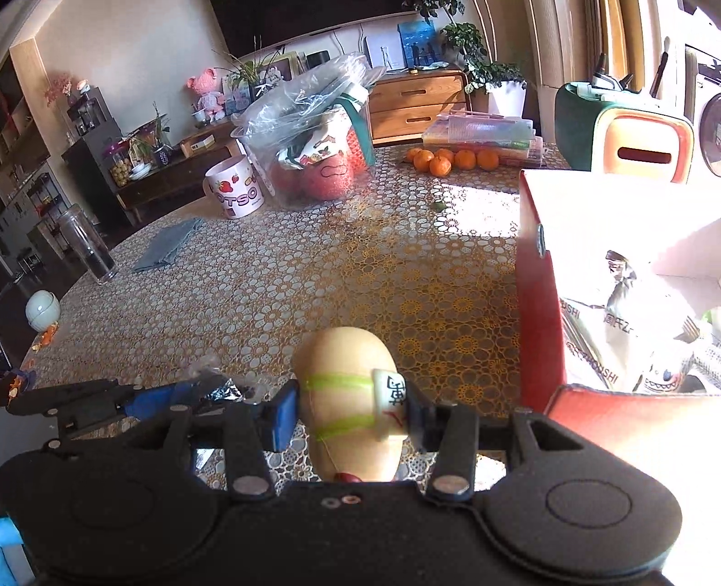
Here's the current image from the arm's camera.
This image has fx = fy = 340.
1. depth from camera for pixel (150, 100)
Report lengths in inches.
72.0 inches.
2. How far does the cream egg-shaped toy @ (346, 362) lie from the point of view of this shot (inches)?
4.8 inches.
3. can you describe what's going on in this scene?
a black gripper is holding a rounded cream-coloured item with yellow-green bands above a table with a patterned cover. an open red-edged box with packets in it sits on the right, and a mug, a clear plastic bag and some fruit are further back. behind the table there's a room with a wooden drawer unit, plants and a screen on the wall.
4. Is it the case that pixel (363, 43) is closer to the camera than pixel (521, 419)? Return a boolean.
False
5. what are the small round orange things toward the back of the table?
oranges or similar citrus fruit
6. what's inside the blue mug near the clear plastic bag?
the mug is white, not blue, and its inside can't be seen
